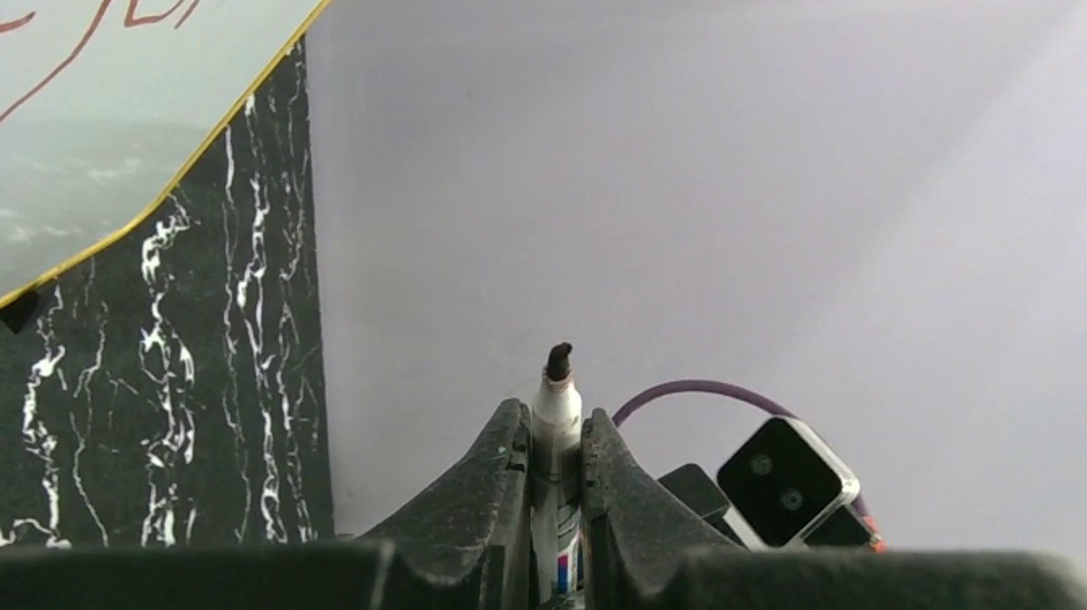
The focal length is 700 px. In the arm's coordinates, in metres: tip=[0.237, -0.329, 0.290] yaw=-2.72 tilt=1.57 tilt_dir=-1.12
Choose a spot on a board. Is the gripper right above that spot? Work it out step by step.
Board: at (90, 52)
Spot straight below the gripper: left of the image
Offset right in the image ≈ -0.046 m, after correcting for the viewing angle (in raw pixels, the point is right of the landing spot)
Offset up in the image ≈ 0.093 m
Image right, in the arm's axes = (cos(yaw), sin(yaw)) = (cos(-2.72), sin(-2.72)) = (-0.912, -0.409)
Image up, in the arm's axes = (-sin(yaw), cos(yaw)) = (0.409, -0.912)
Move = offset right × image right + offset up × image up = -0.046 × (-0.912, -0.409) + 0.093 × (0.409, -0.912) = (0.080, -0.066) m
Target = tip + move = (0.237, -0.329) + (0.080, -0.066) = (0.317, -0.395) m
Length of the move = √(0.080² + (-0.066)²) = 0.104 m
Lined up (within 0.02 m)? 0.104 ≥ 0.02, so no
